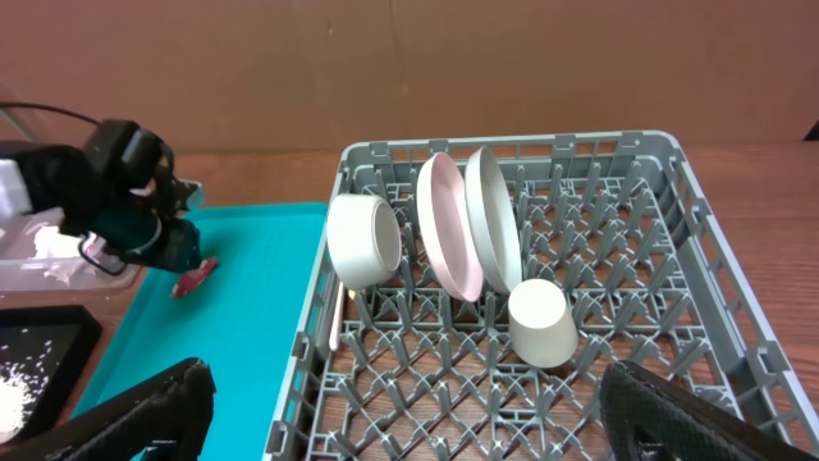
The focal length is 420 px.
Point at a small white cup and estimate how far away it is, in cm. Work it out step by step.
Pixel: (362, 224)
Edge pixels: (363, 195), (363, 287)
Apparent size = 287 - 195 = 92 px
Physical size ≈ 10.4 cm
Depth = focal length × physical size / apparent size = 420 × 10.4 / 92 = 47.5 cm
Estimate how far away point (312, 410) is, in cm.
46.6
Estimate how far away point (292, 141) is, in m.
0.827
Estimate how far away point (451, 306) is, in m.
0.550
